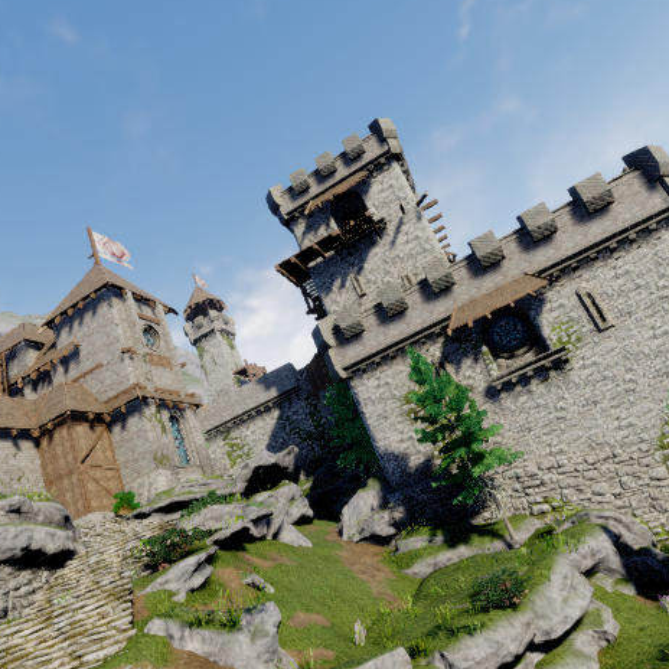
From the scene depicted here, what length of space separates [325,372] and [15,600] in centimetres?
3111

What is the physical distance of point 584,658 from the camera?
13627mm

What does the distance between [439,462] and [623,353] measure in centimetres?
1110

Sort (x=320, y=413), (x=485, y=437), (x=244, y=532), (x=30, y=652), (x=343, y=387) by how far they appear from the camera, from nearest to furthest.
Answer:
(x=30, y=652)
(x=244, y=532)
(x=485, y=437)
(x=343, y=387)
(x=320, y=413)

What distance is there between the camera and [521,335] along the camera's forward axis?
2706 centimetres

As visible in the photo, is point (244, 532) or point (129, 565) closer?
point (129, 565)

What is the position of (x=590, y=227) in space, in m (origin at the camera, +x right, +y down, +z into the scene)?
(13.82, -5.67, 26.06)

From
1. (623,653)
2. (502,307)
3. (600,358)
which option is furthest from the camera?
(502,307)

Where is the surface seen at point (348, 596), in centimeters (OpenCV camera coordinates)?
(55, 1071, 1784)

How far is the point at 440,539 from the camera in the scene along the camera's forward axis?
22.1 metres

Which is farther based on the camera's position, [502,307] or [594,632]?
[502,307]

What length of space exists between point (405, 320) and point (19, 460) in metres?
25.0

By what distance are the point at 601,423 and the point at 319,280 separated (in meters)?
22.4

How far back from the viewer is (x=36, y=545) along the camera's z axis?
55.1ft

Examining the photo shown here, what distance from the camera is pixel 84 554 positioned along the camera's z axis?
1857cm

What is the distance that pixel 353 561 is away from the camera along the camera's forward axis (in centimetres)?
2223

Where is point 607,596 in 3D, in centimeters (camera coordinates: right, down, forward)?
(1000, 961, 1621)

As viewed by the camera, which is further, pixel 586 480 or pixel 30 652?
pixel 586 480

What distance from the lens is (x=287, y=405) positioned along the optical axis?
44712mm

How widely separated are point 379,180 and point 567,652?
32.9m

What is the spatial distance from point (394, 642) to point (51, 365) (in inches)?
1239

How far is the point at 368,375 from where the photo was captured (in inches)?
1128

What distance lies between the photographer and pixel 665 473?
22181 mm
